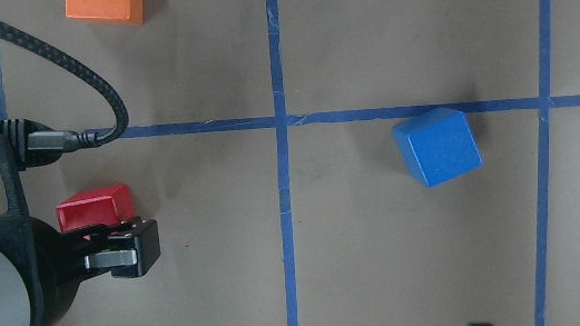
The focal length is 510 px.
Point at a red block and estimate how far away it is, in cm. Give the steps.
Position in the image: (108, 206)
Endpoints: (58, 216), (131, 201)
Span in pixels = √((131 − 58)² + (216 − 201)²) = 75 px
Physical span ≈ 6.2 cm
Distance from the camera = focal length × physical span ÷ span in pixels = 510 × 6.2 ÷ 75 = 42.2 cm
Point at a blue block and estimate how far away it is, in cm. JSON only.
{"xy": [436, 145], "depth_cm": 41.6}
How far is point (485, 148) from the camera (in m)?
0.469
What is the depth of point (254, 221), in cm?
47.5
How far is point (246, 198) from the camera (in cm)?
47.1
